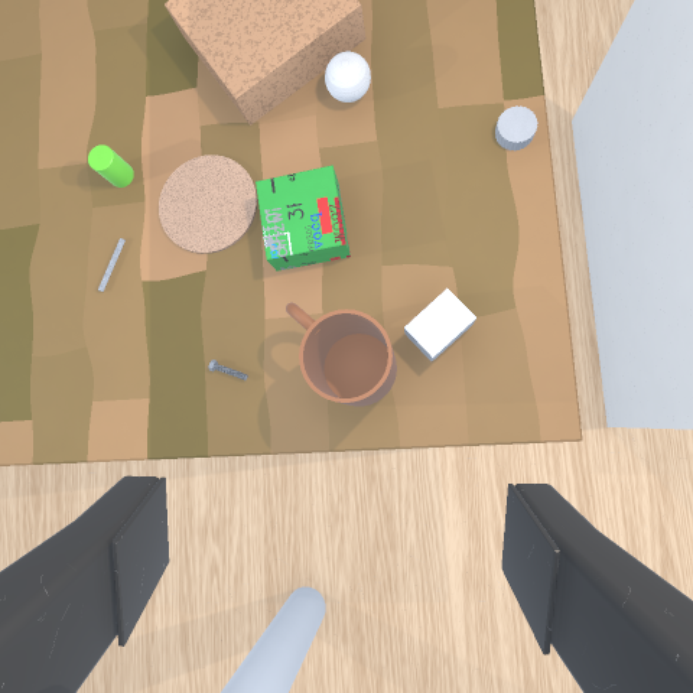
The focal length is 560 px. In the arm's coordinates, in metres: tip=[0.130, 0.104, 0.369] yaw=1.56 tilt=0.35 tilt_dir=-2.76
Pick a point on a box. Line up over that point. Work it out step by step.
Box: at (302, 218)
Spot straight below the gripper: (393, 449)
Gap right in the picture: about -0.080 m
Gap up in the picture: about 0.199 m
Picture right, in the arm's axes = (cos(yaw), sin(yaw)) = (cos(1.56), sin(1.56)) = (0.011, 1.000)
Picture up, in the arm's axes = (-sin(yaw), cos(yaw)) = (-1.000, 0.011)
Move = gap right * picture right + gap up * picture up = -0.080 * (0.011, 1.000) + 0.199 * (-1.000, 0.011) = (-0.200, -0.078) m
New position = tip + move = (0.130, 0.104) + (-0.200, -0.078) = (-0.070, 0.026) m
Length of the move = sqrt((-0.200)^2 + (-0.078)^2) = 0.215 m
Lined up before moving (within 0.02 m)? 0.215 >= 0.02, so no
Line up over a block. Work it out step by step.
Block: at (439, 325)
Spot straight below the gripper: (393, 449)
Gap right in the picture: about 0.039 m
Gap up in the picture: about 0.104 m
Picture right, in the arm's axes = (cos(yaw), sin(yaw)) = (cos(1.56), sin(1.56)) = (0.011, 1.000)
Picture up, in the arm's axes = (-sin(yaw), cos(yaw)) = (-1.000, 0.011)
Move = gap right * picture right + gap up * picture up = 0.039 * (0.011, 1.000) + 0.104 * (-1.000, 0.011) = (-0.104, 0.040) m
New position = tip + move = (0.130, 0.104) + (-0.104, 0.040) = (0.026, 0.144) m
Length of the move = sqrt((-0.104)^2 + 0.040^2) = 0.111 m
Lined up before moving (within 0.02 m)? 0.111 >= 0.02, so no
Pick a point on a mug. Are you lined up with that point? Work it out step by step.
Mug: at (345, 355)
Spot straight below the gripper: (393, 449)
Gap right in the picture: about -0.044 m
Gap up in the picture: about 0.083 m
Picture right, in the arm's axes = (cos(yaw), sin(yaw)) = (cos(1.56), sin(1.56)) = (0.011, 1.000)
Picture up, in the arm's axes = (-sin(yaw), cos(yaw)) = (-1.000, 0.011)
Move = gap right * picture right + gap up * picture up = -0.044 * (0.011, 1.000) + 0.083 * (-1.000, 0.011) = (-0.083, -0.043) m
New position = tip + move = (0.130, 0.104) + (-0.083, -0.043) = (0.047, 0.061) m
Length of the move = sqrt((-0.083)^2 + (-0.043)^2) = 0.093 m
Lined up (within 0.02 m)? 0.093 >= 0.02, so no
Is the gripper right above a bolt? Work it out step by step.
Bolt: at (225, 370)
Spot straight below the gripper: (393, 449)
Gap right in the picture: about -0.155 m
Gap up in the picture: about 0.068 m
Picture right, in the arm's axes = (cos(yaw), sin(yaw)) = (cos(1.56), sin(1.56)) = (0.011, 1.000)
Picture up, in the arm's axes = (-sin(yaw), cos(yaw)) = (-1.000, 0.011)
Move = gap right * picture right + gap up * picture up = -0.155 * (0.011, 1.000) + 0.068 * (-1.000, 0.011) = (-0.070, -0.154) m
New position = tip + move = (0.130, 0.104) + (-0.070, -0.154) = (0.060, -0.050) m
Length of the move = sqrt((-0.070)^2 + (-0.154)^2) = 0.169 m
Lined up (within 0.02 m)? 0.169 >= 0.02, so no
